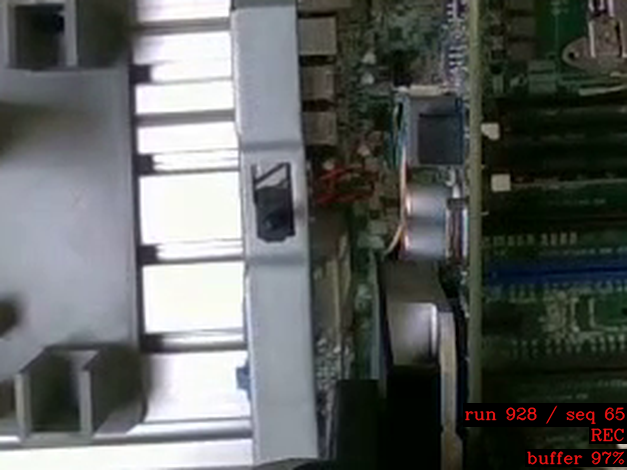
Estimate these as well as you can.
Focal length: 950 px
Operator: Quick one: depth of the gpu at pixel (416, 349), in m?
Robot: 0.154m.
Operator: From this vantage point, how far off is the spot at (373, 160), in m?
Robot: 0.385m.
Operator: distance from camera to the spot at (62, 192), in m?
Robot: 0.413m.
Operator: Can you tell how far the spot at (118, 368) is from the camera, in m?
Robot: 0.416m.
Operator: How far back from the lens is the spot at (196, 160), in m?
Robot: 0.413m.
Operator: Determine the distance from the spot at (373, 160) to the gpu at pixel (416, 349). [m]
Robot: 0.236m.
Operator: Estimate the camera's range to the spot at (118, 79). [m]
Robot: 0.406m.
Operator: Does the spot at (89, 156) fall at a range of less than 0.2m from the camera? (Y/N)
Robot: N.
